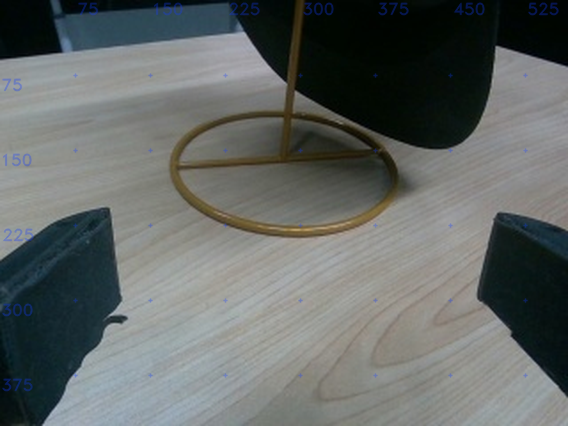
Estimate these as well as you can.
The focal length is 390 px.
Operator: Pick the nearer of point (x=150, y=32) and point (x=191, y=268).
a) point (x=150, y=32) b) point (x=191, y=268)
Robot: b) point (x=191, y=268)
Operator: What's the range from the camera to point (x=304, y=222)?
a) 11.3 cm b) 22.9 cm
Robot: b) 22.9 cm
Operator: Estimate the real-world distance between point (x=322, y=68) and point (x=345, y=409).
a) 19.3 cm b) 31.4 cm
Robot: a) 19.3 cm
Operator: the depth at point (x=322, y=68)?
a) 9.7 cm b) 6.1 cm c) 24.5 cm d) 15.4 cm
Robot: c) 24.5 cm
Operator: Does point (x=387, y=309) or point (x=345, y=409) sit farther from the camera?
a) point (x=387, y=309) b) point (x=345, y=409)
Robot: a) point (x=387, y=309)
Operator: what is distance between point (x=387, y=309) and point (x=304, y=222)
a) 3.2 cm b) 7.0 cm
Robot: b) 7.0 cm
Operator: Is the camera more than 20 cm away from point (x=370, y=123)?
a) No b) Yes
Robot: b) Yes
